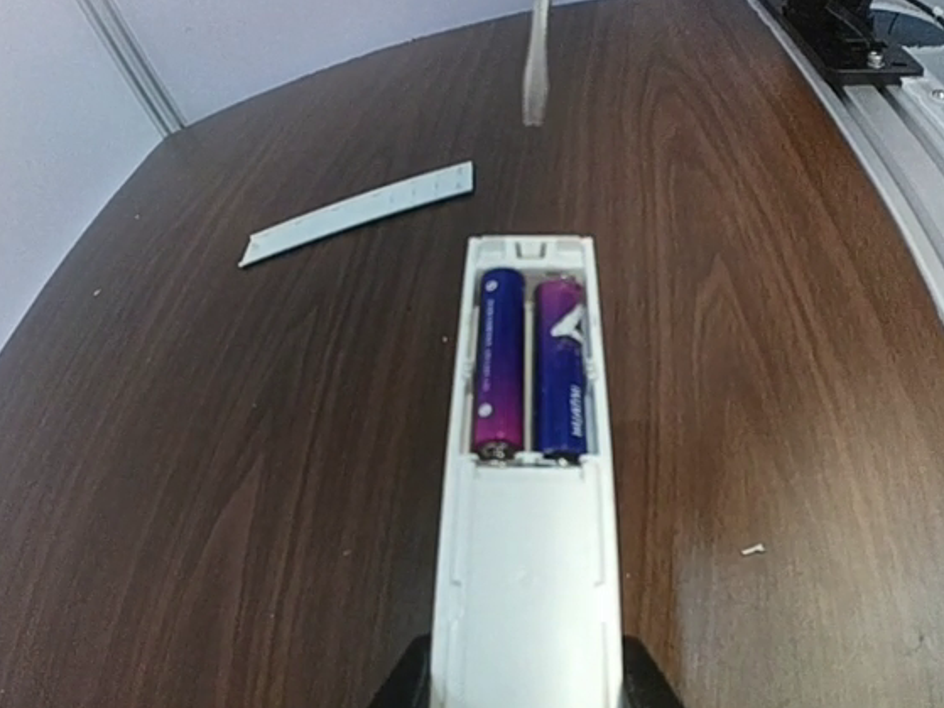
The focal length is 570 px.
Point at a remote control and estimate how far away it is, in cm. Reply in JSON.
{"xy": [527, 620], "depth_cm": 8.1}
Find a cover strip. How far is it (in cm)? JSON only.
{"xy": [357, 213], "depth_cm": 30.9}
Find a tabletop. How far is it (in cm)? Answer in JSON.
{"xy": [168, 504], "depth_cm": 21.5}
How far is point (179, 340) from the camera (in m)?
0.290
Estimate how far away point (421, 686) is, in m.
0.074
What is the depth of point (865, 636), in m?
0.121
